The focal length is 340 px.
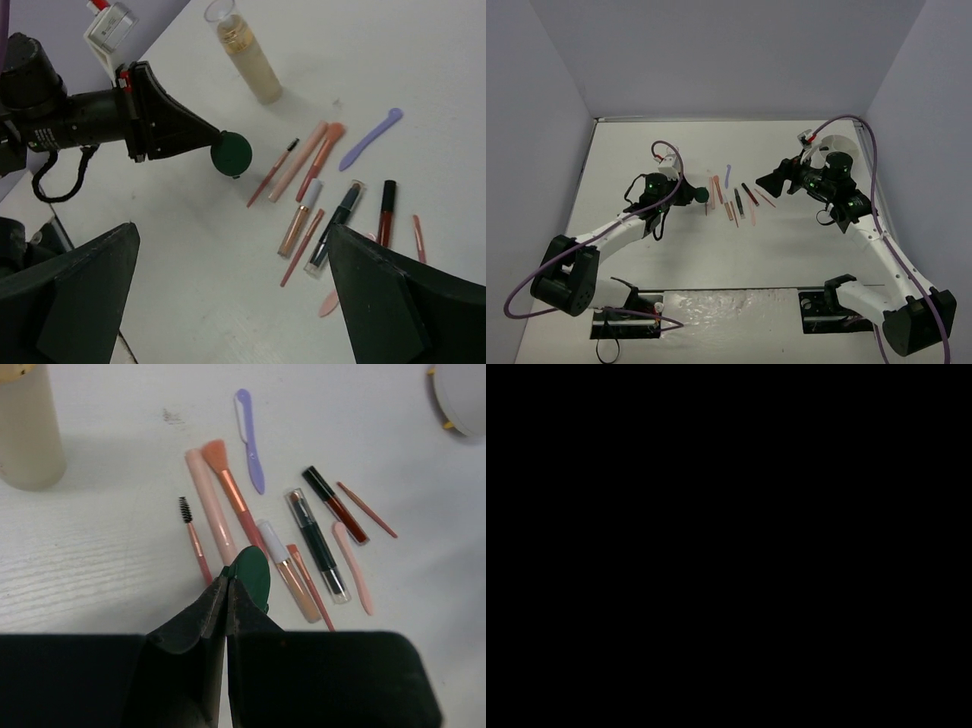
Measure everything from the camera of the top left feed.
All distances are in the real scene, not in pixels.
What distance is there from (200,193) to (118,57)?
239mm

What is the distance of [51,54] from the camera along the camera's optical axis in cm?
67.2

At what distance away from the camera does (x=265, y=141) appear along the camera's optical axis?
1.635ft

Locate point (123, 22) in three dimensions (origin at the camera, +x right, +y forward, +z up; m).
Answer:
(-0.109, 0.306, 0.146)

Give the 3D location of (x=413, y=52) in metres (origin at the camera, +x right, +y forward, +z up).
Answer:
(0.226, 0.455, 0.171)

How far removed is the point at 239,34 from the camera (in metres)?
0.421

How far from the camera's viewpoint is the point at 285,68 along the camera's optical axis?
1.787ft

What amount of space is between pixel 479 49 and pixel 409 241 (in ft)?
0.843

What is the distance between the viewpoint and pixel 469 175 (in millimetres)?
363

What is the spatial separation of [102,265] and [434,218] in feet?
1.156

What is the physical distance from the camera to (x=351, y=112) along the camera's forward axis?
457 millimetres

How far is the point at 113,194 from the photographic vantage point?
1.943 ft

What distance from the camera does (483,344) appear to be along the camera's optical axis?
5.7 centimetres

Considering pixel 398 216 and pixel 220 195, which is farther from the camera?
pixel 220 195

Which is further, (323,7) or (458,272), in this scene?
(323,7)

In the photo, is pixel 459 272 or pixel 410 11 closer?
pixel 459 272

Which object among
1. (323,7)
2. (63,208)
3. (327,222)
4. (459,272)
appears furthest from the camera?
(63,208)

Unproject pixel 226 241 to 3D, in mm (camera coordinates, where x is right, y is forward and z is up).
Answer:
(-22, 455, -80)

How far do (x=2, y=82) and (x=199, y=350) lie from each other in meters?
0.354

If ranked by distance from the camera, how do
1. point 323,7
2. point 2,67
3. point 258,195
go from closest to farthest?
1. point 2,67
2. point 258,195
3. point 323,7

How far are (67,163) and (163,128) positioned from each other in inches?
17.32

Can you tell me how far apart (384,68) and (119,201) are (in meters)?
0.460

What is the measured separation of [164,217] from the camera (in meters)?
0.519
